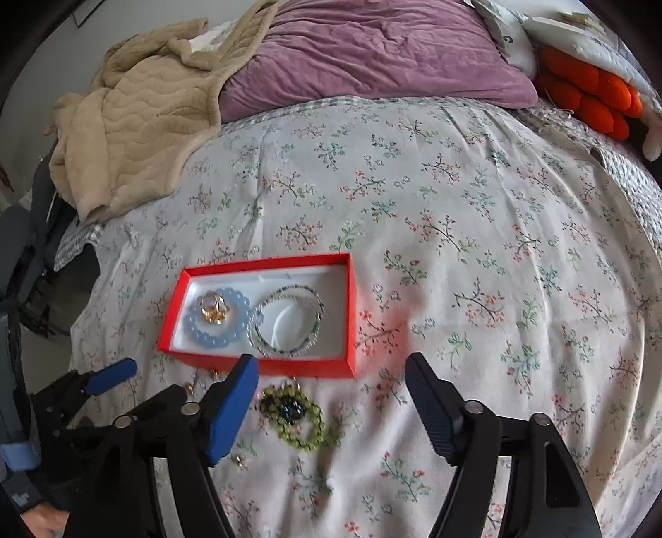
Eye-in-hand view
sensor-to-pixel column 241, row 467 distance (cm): 18
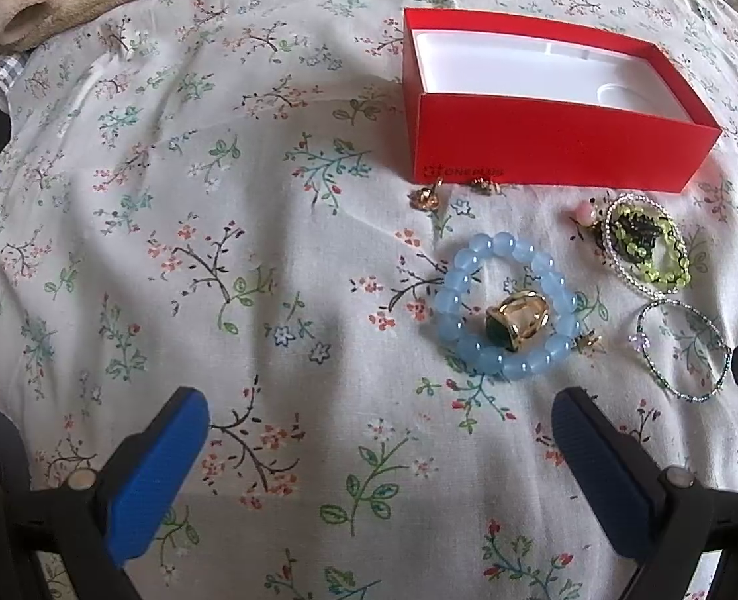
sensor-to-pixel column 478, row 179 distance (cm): 20
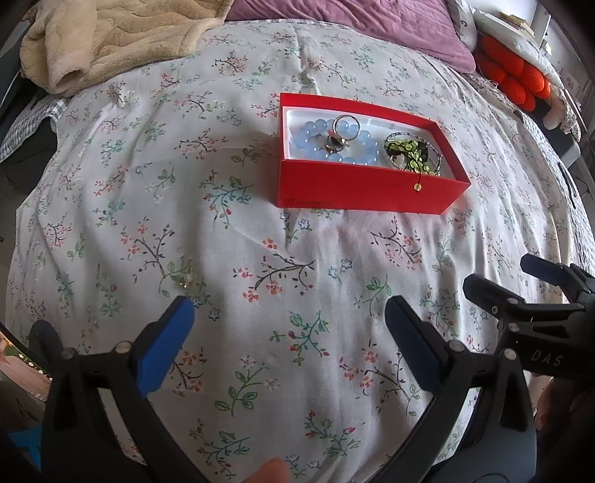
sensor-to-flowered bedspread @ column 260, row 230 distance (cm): 18
